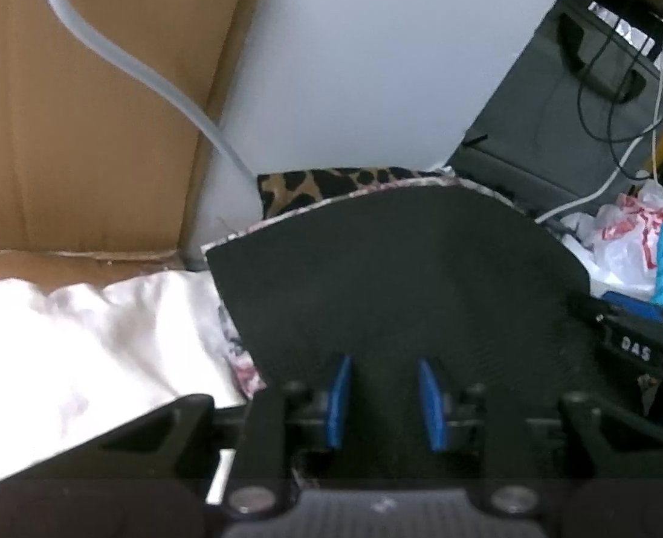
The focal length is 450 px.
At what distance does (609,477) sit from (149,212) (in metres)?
0.26

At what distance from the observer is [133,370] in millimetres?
208

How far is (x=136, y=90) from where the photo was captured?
0.20 meters

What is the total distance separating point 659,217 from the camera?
42.6 centimetres

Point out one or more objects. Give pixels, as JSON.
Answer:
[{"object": "black mat", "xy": [399, 284]}]

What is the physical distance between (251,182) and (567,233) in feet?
1.61

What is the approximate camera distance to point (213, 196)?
0.866 feet

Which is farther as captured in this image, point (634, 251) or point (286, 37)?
point (634, 251)

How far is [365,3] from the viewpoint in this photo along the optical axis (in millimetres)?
228

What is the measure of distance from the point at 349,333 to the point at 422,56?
194mm

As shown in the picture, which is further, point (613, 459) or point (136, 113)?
point (136, 113)

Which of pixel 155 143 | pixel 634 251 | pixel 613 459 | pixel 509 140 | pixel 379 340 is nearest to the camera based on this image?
pixel 613 459

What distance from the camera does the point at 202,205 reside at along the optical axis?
0.27m

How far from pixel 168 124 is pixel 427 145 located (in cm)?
19.6

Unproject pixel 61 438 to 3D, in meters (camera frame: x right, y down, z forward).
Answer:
(-0.132, 0.081, 0.176)

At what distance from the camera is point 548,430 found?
0.08m

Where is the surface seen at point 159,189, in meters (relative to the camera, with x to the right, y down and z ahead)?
(-0.100, -0.045, 0.245)

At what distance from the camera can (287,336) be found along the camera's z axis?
17.1 cm
